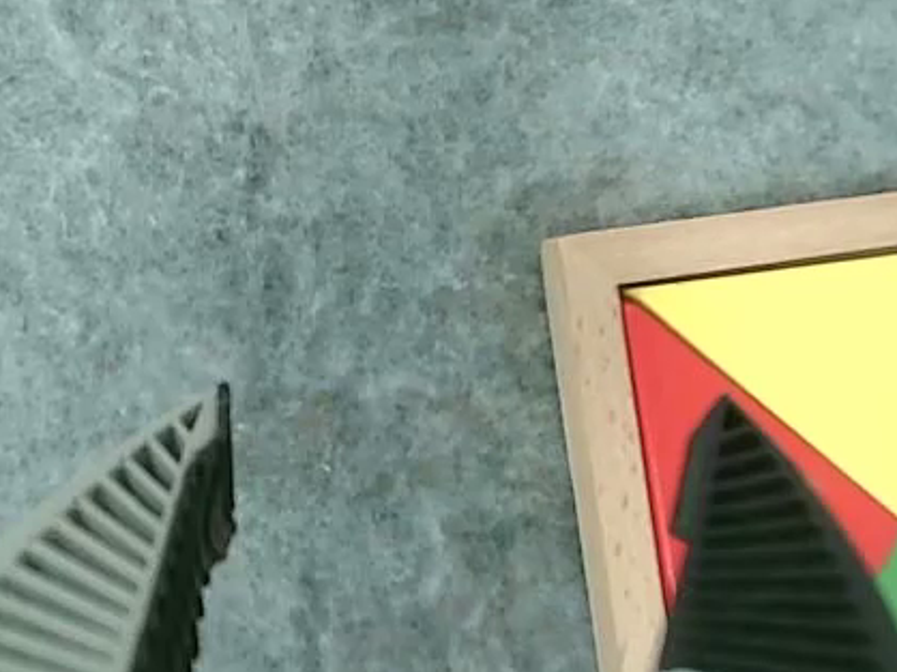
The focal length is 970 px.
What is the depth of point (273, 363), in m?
0.166
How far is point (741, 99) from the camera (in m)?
0.188
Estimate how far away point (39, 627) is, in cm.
8.5
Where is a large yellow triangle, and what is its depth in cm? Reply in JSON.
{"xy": [878, 355], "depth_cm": 17.9}
